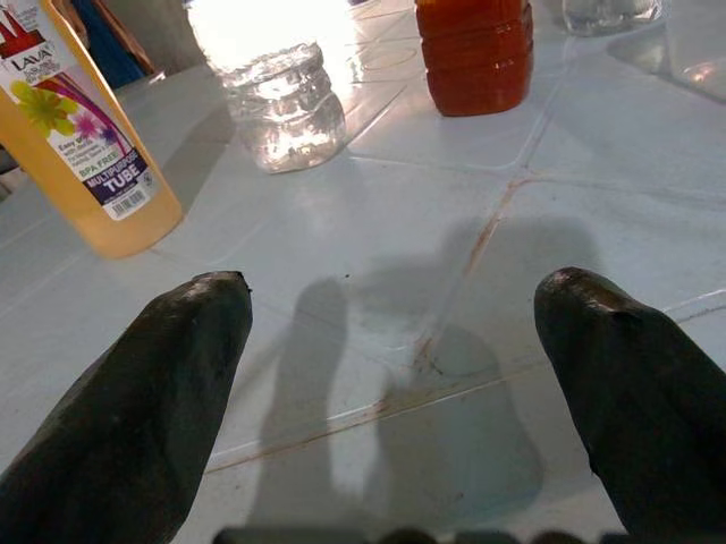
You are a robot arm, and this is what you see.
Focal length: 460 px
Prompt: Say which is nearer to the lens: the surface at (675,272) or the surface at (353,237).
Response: The surface at (675,272)

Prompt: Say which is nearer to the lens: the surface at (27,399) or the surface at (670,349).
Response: The surface at (670,349)

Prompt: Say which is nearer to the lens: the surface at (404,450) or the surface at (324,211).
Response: The surface at (404,450)

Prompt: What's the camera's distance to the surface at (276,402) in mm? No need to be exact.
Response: 140 mm

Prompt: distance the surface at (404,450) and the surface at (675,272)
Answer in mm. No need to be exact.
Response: 96 mm

